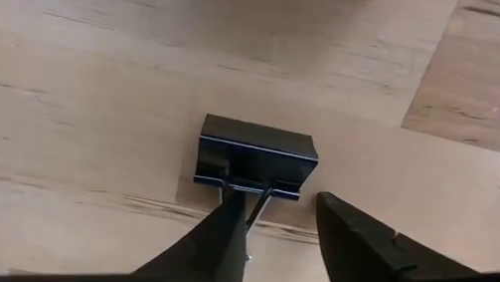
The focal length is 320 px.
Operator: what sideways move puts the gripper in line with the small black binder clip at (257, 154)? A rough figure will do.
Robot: 1 cm to the left
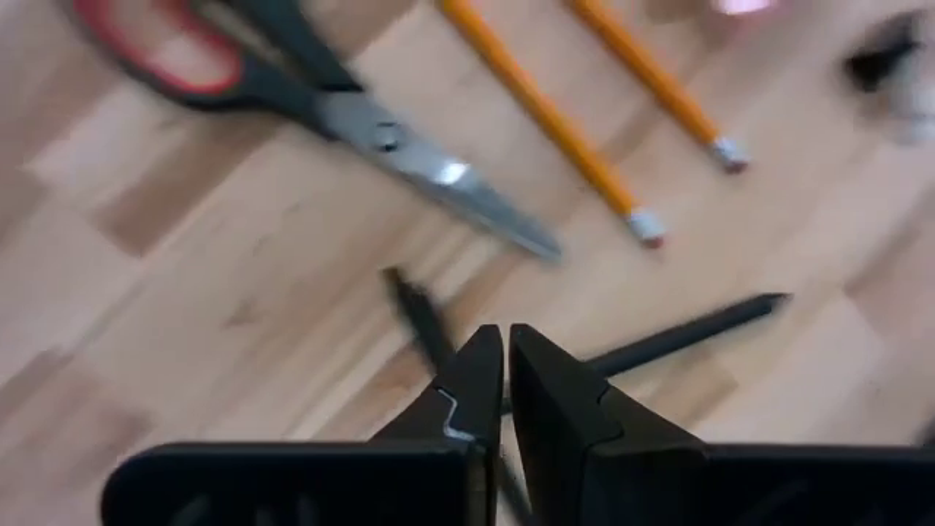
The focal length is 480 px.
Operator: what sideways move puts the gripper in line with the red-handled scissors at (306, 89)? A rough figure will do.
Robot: 7 cm to the left
